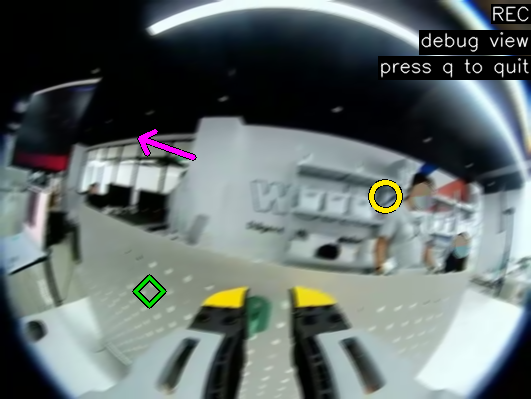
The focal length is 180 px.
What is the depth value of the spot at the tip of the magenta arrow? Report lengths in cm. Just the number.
343
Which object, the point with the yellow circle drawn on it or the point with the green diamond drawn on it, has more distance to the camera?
point with the yellow circle drawn on it
